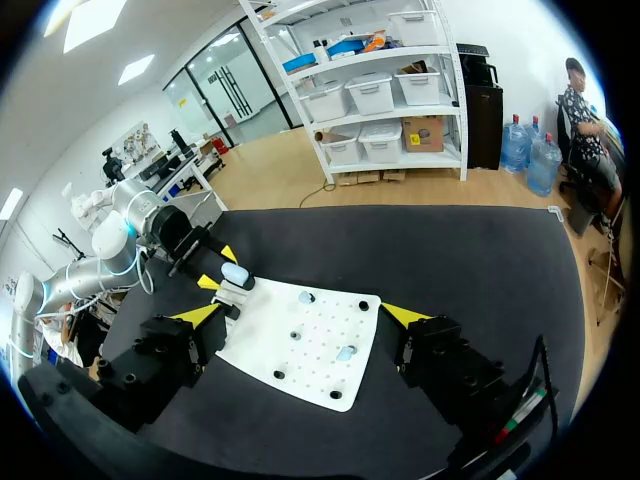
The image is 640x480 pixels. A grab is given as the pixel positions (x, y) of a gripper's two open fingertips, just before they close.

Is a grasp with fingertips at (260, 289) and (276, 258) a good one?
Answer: No

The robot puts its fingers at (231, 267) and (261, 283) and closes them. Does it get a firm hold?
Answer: Yes

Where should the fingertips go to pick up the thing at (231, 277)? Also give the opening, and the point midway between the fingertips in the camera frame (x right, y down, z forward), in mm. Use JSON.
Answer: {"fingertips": [[234, 291], [248, 268]], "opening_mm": 48, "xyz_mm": [-113, 80, 344]}

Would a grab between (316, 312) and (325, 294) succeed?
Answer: No

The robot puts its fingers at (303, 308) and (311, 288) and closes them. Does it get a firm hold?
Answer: Yes

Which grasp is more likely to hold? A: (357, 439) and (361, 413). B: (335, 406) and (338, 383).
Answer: B

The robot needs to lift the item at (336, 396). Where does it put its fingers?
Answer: [[335, 407], [337, 383]]

